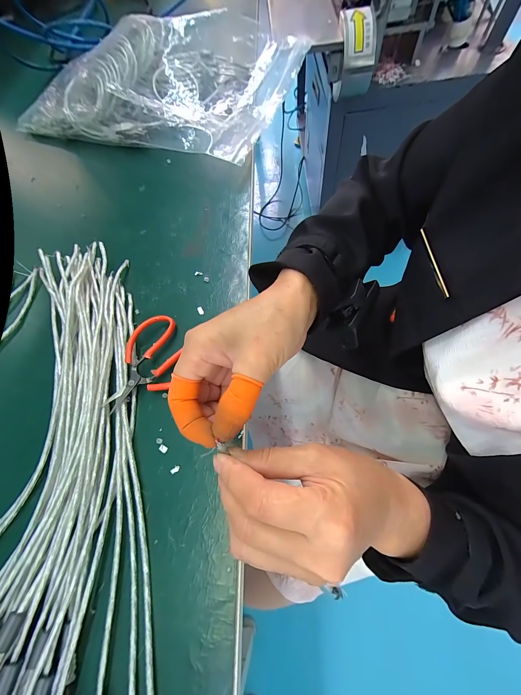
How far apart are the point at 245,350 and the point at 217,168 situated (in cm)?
35.8

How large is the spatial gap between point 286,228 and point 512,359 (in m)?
1.318

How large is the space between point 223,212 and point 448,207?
286 millimetres

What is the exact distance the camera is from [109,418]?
28.4 cm

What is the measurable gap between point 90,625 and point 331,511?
236 mm

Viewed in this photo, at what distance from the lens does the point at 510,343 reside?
18.8 cm

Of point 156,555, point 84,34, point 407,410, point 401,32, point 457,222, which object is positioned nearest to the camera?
point 457,222

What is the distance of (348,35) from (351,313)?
72.3 centimetres

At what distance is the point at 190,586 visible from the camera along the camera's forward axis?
0.756 ft

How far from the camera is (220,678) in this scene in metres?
0.206

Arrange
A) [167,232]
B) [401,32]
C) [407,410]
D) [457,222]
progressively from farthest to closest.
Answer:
[401,32]
[167,232]
[407,410]
[457,222]

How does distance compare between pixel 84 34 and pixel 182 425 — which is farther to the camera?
pixel 84 34

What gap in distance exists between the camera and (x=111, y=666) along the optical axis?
0.714 ft

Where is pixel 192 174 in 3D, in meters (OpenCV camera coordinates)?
(-0.106, -0.271, 0.426)

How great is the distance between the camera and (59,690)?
0.204 meters

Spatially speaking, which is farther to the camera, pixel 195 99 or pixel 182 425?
pixel 195 99

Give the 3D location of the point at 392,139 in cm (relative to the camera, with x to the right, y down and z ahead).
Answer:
(38.8, -61.5, 79.6)

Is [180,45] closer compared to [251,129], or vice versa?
[251,129]

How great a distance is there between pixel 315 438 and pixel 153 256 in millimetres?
416

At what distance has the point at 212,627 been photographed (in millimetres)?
218

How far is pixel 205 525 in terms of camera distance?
0.247m

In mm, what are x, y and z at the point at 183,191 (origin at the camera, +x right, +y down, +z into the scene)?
(-121, -246, 429)

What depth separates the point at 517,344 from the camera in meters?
0.187
